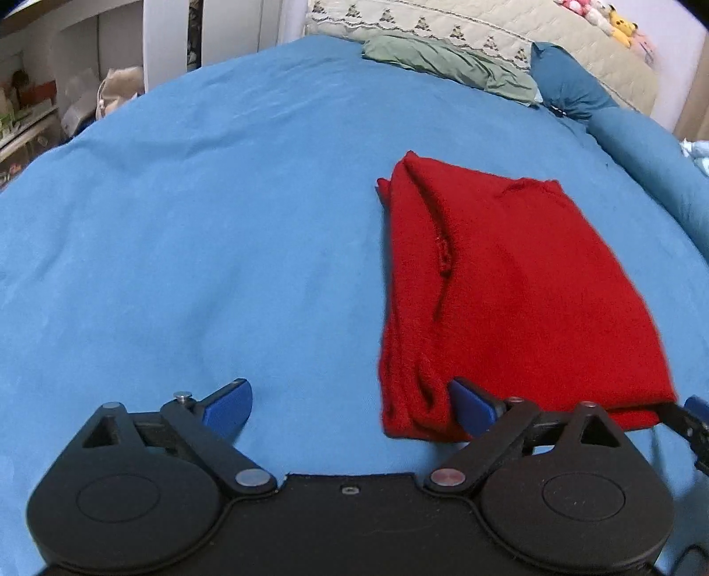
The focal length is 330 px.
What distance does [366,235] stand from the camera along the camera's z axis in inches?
8.67

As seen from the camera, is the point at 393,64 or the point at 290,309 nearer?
the point at 290,309

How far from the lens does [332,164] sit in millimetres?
279

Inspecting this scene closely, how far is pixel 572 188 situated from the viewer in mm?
399

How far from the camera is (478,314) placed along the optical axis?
165 millimetres

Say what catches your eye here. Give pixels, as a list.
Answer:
- folded red garment (510, 288)

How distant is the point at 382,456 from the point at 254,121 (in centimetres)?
36.1

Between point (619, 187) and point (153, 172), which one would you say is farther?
point (619, 187)

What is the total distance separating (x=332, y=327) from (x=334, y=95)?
1.437ft

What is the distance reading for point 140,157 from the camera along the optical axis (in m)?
0.24

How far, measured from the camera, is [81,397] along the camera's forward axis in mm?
114

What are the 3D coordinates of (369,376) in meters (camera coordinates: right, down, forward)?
(0.008, 0.032, 0.154)

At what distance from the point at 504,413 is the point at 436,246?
12.4 centimetres

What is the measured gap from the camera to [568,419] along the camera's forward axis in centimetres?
8.1

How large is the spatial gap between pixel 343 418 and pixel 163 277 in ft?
0.42

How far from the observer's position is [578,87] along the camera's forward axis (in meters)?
0.88

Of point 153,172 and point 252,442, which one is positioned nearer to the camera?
point 252,442

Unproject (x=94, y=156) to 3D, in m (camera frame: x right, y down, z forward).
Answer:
(-0.256, -0.153, 0.224)
